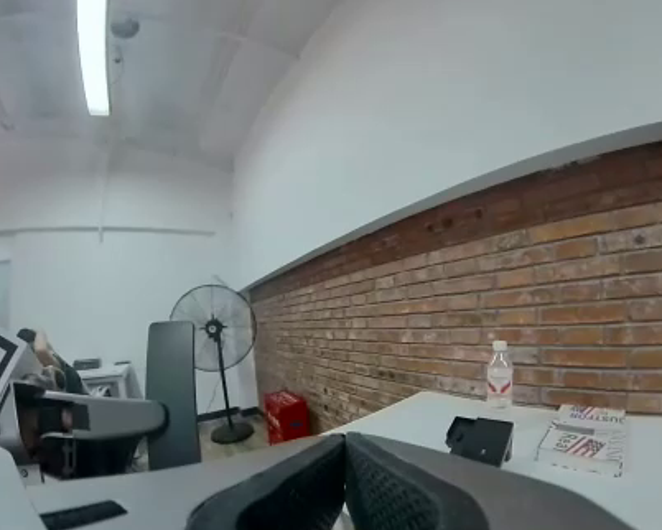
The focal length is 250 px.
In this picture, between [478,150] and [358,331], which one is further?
[358,331]

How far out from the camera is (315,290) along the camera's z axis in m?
1.582

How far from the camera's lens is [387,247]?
1.098 metres

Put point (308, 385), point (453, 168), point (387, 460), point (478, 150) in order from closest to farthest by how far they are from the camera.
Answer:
point (387, 460)
point (478, 150)
point (453, 168)
point (308, 385)

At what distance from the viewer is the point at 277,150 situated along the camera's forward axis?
6.165 ft

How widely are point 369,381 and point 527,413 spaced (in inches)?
28.93

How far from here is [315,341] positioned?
154.7cm

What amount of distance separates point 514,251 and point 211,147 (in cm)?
330.2

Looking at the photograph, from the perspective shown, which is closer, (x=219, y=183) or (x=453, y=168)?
(x=453, y=168)

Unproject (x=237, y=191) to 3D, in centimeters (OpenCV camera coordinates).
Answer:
(-106.4, -86.2, 281.3)

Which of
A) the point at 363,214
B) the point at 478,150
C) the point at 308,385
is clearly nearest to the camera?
the point at 478,150

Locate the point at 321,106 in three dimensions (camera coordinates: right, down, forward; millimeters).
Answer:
(-59, -931, 1378)

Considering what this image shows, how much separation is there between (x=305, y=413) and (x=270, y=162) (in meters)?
1.897

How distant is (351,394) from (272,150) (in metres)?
1.874

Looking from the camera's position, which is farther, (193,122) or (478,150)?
(193,122)

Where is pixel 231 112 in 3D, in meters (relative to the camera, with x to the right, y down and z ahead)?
(-1.033, -1.617, 2.409)

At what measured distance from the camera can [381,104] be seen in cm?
97.1

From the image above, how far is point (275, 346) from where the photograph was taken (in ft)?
6.861

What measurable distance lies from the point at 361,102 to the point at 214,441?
107.18 inches

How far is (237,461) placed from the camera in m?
0.066

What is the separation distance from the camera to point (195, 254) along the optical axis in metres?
2.668

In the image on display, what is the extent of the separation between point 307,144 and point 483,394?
1554mm

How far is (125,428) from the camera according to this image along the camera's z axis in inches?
5.43
